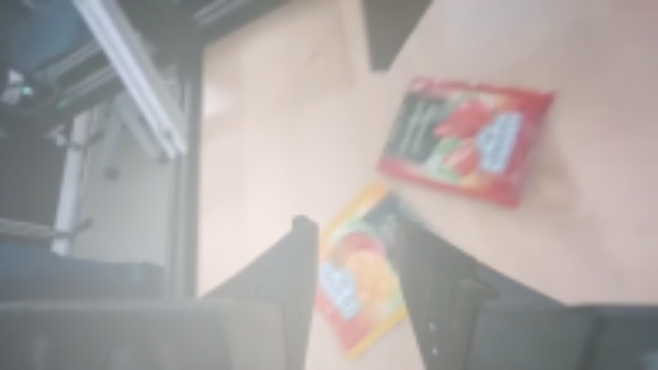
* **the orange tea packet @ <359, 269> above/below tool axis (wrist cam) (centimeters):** 5.3 down
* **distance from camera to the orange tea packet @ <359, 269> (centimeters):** 18.3
